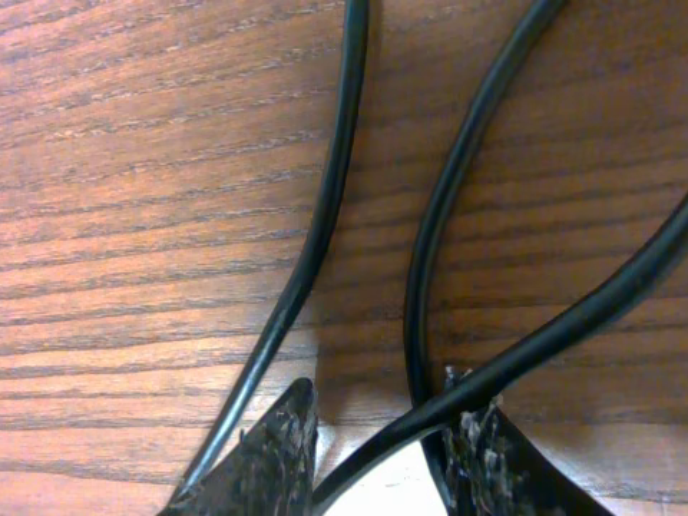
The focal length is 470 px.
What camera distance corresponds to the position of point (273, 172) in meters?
0.10

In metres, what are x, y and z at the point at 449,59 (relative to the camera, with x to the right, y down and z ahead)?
(0.019, -0.036, 0.084)

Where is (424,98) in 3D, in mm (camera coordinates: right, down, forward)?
(15, -30, 86)

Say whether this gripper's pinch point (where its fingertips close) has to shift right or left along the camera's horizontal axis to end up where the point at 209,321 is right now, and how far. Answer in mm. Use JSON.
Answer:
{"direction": "left", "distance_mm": 36}

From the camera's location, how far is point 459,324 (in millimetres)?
90

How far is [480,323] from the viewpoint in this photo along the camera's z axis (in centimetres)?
8.9

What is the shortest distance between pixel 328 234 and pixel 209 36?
0.153 ft

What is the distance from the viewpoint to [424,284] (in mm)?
89

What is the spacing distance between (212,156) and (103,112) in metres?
0.03

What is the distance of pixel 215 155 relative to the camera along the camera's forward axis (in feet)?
0.32

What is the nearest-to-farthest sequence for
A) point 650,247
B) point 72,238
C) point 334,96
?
point 650,247, point 334,96, point 72,238

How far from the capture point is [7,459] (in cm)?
12.8

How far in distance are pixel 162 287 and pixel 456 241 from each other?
6.6 centimetres

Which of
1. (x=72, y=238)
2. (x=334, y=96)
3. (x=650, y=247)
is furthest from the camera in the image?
(x=72, y=238)

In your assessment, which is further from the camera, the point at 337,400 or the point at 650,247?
the point at 337,400

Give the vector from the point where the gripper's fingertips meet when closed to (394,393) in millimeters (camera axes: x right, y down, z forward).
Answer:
(4, -6, 1)

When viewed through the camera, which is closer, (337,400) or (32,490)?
(337,400)

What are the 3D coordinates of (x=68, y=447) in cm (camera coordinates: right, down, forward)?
(-6.9, 4.8, 12.2)

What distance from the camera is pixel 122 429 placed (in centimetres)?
11.6

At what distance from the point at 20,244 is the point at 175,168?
4.6 cm

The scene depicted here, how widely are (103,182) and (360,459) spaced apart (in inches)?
3.22

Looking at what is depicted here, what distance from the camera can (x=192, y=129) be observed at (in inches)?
3.91

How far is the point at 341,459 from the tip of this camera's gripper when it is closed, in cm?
1.4

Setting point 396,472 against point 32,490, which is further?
point 32,490

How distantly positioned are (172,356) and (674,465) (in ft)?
0.35

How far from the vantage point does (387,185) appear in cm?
9.0

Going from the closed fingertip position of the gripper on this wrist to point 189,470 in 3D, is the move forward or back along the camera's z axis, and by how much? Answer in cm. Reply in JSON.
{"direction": "forward", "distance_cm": 1.8}
